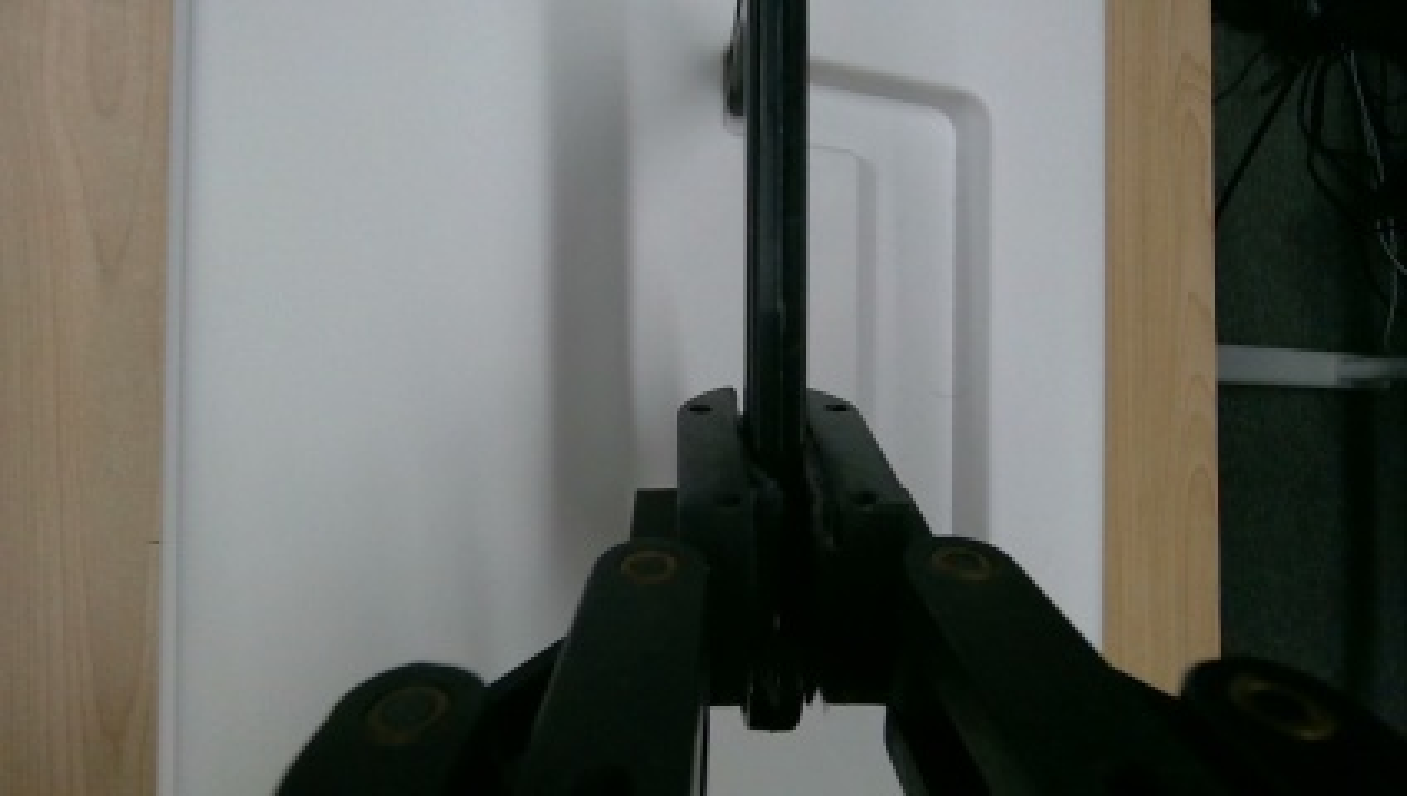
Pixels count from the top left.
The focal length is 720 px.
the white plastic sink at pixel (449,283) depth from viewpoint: 249 millimetres.
